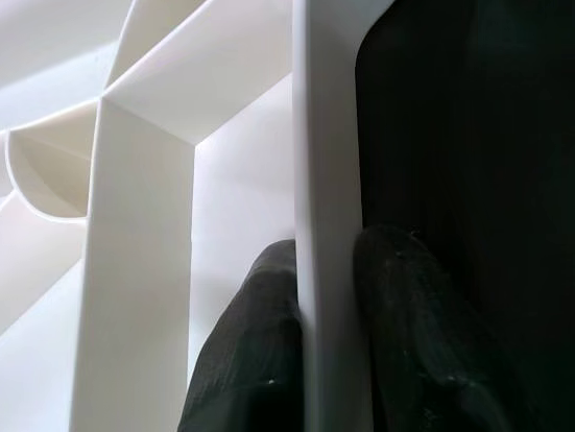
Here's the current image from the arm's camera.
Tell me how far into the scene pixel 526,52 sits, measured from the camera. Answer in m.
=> ~0.096 meters.
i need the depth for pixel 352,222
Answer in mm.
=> ~86 millimeters.
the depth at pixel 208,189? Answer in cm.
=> ~13.8 centimeters.
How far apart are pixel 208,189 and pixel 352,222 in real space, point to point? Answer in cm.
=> ~6.6 centimeters.
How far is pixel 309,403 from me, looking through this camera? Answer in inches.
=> ~2.5 inches.
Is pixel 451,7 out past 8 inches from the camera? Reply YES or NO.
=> NO.
